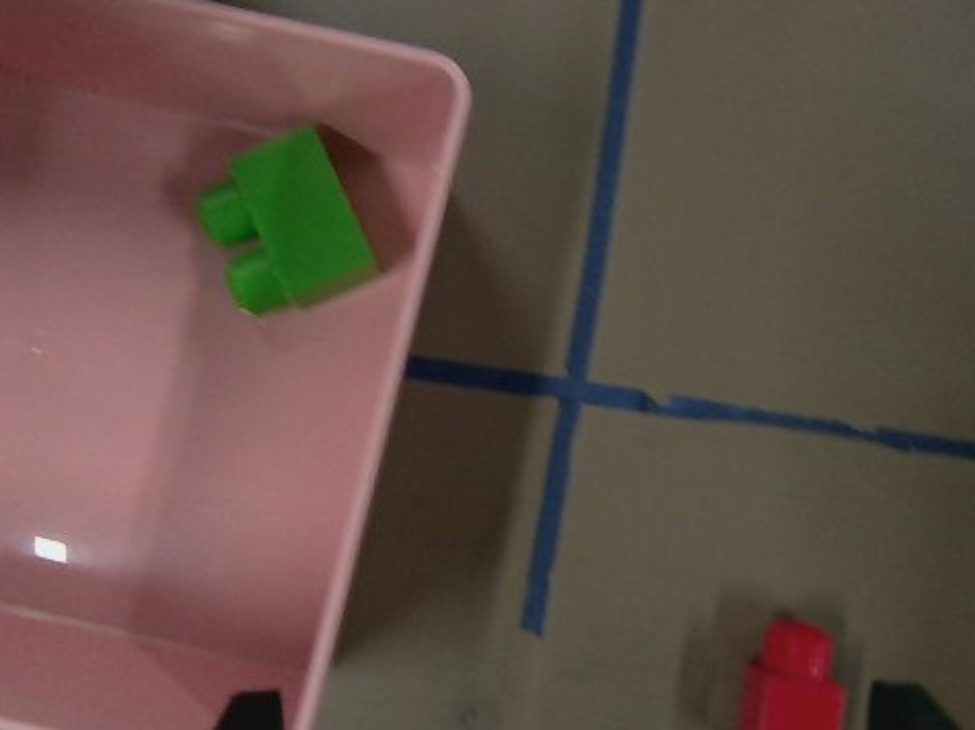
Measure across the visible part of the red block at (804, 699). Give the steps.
Actual span ≈ 3.9 cm
Edge pixels: (743, 690), (845, 706)
Span in pixels = √((845 − 743)² + (706 − 690)²) = 103 px
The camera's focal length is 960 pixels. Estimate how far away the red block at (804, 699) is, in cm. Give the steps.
Distance from the camera = focal length × actual span ÷ span in pixels = 960 × 3.9 ÷ 103 = 36.3 cm
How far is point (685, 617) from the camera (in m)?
0.397
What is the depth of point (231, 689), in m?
0.367
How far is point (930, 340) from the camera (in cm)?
40.8
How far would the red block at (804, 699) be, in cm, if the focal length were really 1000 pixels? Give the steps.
Distance from the camera = focal length × actual span ÷ span in pixels = 1000 × 3.9 ÷ 103 = 37.9 cm
